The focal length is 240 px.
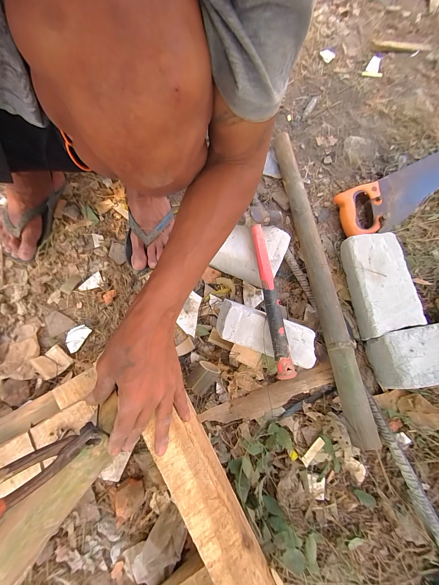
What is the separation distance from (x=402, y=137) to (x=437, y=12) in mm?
574

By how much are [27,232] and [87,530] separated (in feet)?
1.971

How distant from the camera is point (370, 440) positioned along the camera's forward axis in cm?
38.8

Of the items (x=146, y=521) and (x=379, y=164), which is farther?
(x=379, y=164)

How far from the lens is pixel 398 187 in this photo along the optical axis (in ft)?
1.947

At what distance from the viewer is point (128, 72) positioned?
140 mm

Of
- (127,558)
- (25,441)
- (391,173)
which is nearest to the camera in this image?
(25,441)

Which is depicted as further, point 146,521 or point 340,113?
point 340,113

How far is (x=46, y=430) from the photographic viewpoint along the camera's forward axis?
304mm

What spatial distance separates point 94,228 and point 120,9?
1.711ft

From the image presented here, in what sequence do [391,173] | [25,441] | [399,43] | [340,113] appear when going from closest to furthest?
[25,441]
[391,173]
[340,113]
[399,43]

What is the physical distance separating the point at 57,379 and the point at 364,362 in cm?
64.2

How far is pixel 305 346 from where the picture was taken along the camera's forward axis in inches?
16.52

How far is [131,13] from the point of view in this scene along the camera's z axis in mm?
127

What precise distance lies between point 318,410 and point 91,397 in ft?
1.375

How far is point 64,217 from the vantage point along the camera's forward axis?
1.906 ft

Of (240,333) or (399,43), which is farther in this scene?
(399,43)

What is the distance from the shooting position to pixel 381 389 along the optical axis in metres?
0.489

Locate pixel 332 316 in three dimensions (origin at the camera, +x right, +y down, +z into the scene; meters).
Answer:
(0.217, 0.046, 0.457)

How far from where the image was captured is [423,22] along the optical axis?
0.775 meters

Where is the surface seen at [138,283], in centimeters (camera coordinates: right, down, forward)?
(-18.6, -2.2, 54.1)

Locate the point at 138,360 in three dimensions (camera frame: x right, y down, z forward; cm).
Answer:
(-9.0, 7.6, 26.3)

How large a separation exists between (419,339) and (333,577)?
16.75 inches
